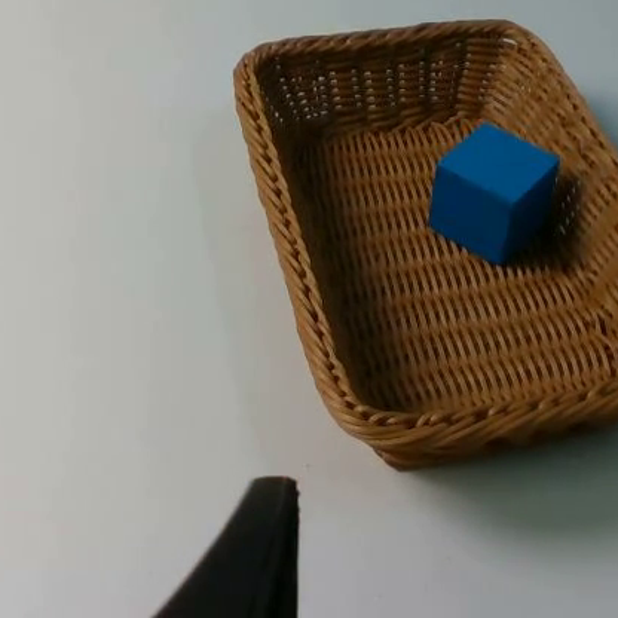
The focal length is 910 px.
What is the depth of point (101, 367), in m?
0.483
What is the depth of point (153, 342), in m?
0.494
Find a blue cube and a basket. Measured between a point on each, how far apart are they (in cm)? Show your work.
Blue cube: pixel (493, 183), depth ≈ 49.3 cm
Basket: pixel (444, 354), depth ≈ 48.3 cm
Offset across the image ≈ 9.6 cm
Depth offset = 49.3 − 48.3 = 1.0 cm
Total distance = √(offset across the image² + depth offset²) = √(9.6² + 1.0²) = 9.7 cm
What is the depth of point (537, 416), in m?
0.396
